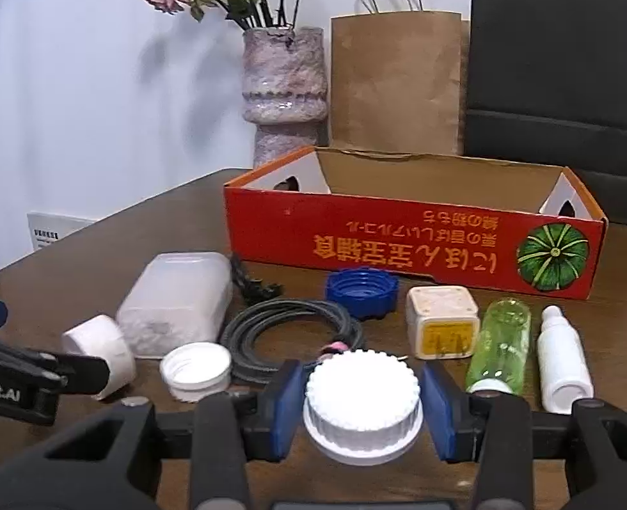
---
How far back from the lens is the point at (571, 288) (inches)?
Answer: 13.7 in.
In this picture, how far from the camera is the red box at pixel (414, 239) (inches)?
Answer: 15.0 in.
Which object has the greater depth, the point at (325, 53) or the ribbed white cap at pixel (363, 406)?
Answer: The point at (325, 53).
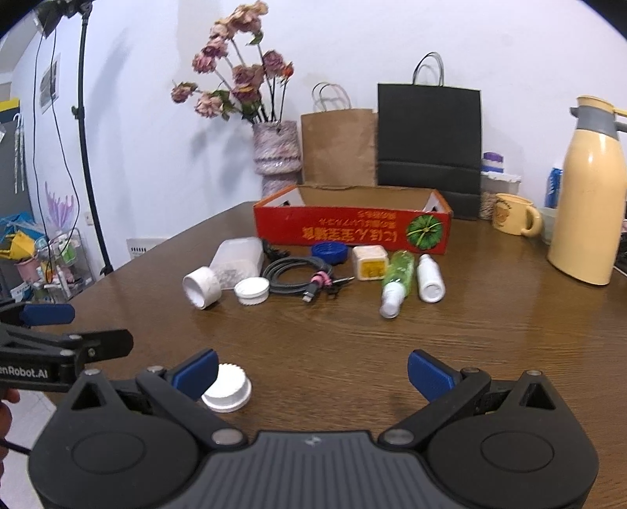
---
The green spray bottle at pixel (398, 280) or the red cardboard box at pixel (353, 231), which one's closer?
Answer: The green spray bottle.
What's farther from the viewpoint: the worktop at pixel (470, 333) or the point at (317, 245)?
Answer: The point at (317, 245).
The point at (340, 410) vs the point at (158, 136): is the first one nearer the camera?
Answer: Yes.
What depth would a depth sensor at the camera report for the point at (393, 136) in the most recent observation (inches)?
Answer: 24.2 in.
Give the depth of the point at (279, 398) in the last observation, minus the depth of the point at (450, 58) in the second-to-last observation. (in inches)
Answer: -16.0 in.
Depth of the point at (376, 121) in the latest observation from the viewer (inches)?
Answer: 26.6 in.
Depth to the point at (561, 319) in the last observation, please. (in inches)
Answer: 10.3 in.
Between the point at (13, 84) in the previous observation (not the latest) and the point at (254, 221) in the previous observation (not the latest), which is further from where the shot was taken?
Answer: The point at (13, 84) in the previous observation (not the latest).
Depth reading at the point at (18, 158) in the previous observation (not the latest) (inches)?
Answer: 47.0 in.
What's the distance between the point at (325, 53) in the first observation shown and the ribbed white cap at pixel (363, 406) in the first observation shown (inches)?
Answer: 28.4 in.
